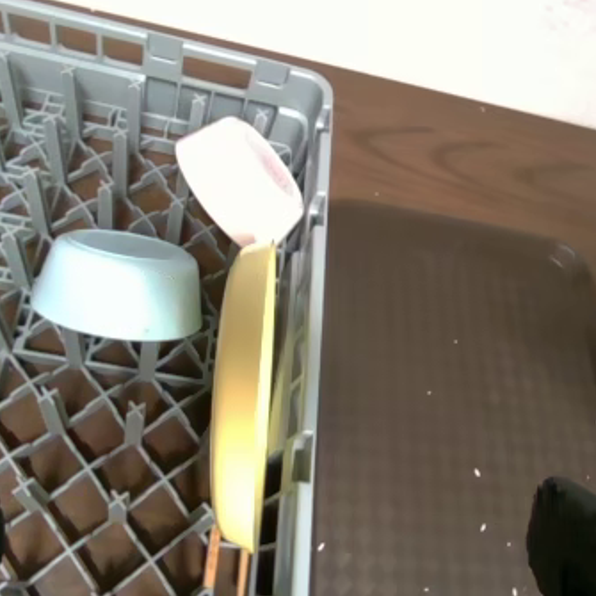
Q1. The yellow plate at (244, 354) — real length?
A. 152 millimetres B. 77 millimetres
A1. A.

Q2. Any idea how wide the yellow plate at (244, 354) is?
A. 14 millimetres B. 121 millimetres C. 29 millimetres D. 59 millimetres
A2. C.

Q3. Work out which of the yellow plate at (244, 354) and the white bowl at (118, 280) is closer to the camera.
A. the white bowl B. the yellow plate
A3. B.

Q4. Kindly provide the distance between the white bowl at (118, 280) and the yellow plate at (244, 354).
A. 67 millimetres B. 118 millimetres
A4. B.

